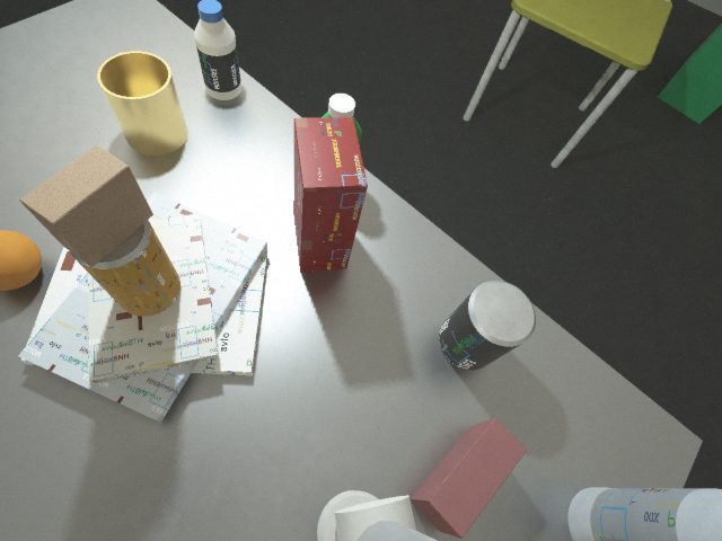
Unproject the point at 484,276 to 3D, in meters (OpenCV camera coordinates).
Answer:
(0.170, 0.009, 0.593)

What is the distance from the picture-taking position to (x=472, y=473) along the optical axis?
1.356 feet

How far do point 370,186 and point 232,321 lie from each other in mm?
280

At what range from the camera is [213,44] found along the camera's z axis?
585mm

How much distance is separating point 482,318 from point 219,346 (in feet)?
0.951

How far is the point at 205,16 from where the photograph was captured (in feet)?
1.841

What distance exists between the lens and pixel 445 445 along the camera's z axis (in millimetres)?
486

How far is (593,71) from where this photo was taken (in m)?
1.932

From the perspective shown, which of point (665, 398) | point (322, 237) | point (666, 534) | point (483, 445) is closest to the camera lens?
point (666, 534)

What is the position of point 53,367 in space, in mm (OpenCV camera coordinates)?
(-313, 99, 438)

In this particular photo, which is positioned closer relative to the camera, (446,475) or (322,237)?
(446,475)

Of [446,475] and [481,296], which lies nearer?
[446,475]

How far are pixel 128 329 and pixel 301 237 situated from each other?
207 millimetres

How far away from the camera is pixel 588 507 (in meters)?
0.446

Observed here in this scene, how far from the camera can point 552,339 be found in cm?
56.5

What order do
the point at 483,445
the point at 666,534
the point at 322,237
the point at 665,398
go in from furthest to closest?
the point at 665,398 > the point at 322,237 > the point at 483,445 > the point at 666,534

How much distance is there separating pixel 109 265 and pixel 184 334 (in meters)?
0.127

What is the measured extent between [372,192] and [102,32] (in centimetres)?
51.8

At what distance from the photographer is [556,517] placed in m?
0.469

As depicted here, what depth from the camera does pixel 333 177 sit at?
0.408 meters

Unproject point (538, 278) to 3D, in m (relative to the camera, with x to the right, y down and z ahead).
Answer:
(0.578, 0.028, 1.398)

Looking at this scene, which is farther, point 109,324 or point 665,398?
point 665,398

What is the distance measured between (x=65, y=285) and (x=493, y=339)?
1.566 ft
